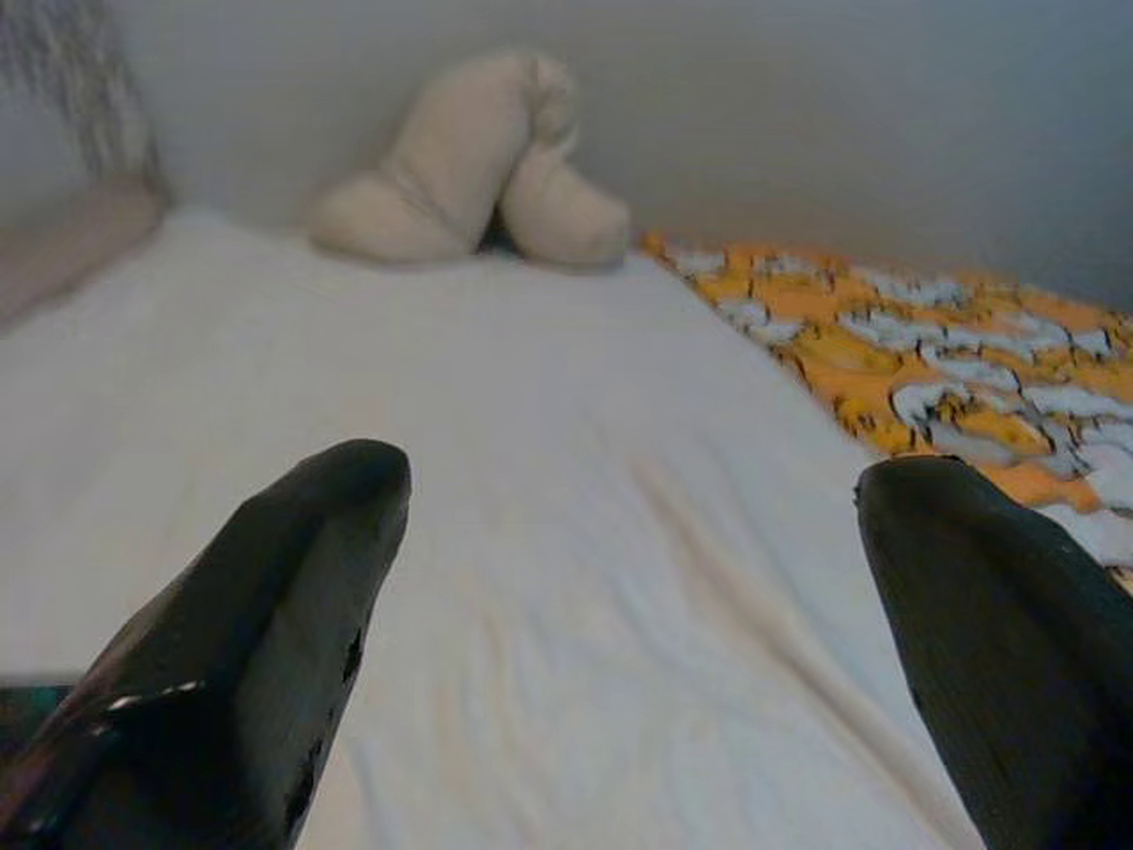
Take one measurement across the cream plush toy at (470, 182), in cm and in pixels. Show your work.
Real size ≈ 26.5 cm
Endpoints: (469, 253), (474, 60)
Size in the image = √((474 - 469)² + (253 - 60)²) = 193 px
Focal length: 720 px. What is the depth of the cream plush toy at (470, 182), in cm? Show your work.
Depth = focal length × real size / size in the image = 720 × 26.5 / 193 = 98.9 cm
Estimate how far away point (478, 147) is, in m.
0.996
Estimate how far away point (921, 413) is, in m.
0.708
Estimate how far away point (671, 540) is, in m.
0.484
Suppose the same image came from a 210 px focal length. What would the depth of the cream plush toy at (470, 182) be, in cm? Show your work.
Depth = focal length × real size / size in the image = 210 × 26.5 / 193 = 28.8 cm
